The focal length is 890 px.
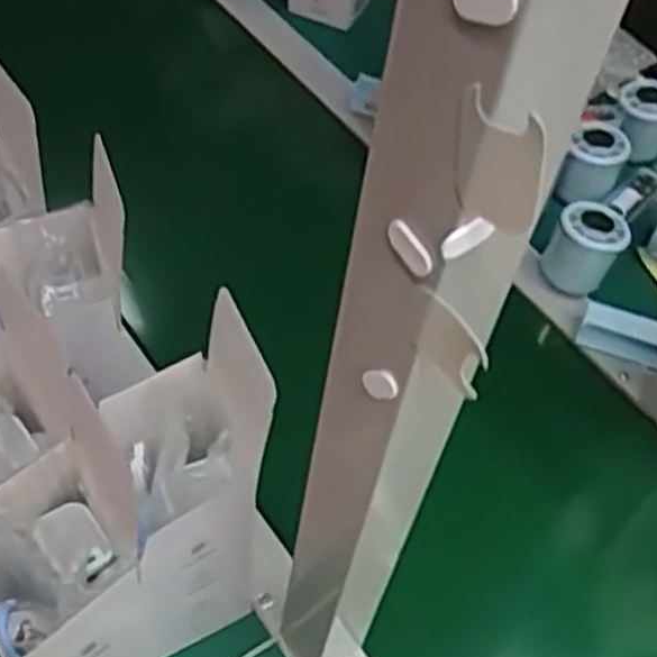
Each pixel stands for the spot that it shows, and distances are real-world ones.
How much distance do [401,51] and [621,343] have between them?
54.4 cm

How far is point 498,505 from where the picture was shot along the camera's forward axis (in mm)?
905

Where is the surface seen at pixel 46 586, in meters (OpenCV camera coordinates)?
(-0.136, 0.125, 0.420)

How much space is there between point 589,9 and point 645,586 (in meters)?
0.701

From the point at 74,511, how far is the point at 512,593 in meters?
0.605

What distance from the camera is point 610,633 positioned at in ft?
2.719

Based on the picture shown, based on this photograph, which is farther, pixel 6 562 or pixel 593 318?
pixel 593 318

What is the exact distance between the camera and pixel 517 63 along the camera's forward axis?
0.199 m

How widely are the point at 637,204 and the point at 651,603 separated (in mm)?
355

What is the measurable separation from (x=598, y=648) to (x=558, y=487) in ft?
0.509

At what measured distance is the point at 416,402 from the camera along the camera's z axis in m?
0.309

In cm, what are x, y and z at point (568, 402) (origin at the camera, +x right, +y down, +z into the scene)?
(22.6, 7.0, 84.3)

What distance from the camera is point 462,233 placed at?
238 mm

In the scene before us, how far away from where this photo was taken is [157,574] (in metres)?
0.425

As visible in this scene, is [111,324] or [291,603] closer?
[111,324]

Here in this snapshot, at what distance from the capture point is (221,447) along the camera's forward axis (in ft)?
1.390

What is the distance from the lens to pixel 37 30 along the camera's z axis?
1414 millimetres

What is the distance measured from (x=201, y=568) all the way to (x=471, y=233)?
28.9 centimetres

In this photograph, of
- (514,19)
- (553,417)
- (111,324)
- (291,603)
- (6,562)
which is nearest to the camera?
(514,19)

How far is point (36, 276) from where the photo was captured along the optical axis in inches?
19.70

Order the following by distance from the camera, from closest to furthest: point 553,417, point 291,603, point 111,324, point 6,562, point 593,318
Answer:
point 6,562 < point 111,324 < point 291,603 < point 593,318 < point 553,417

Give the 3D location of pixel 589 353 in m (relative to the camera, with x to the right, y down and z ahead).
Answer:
(0.210, 0.020, 0.724)

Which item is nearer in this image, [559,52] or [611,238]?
[559,52]
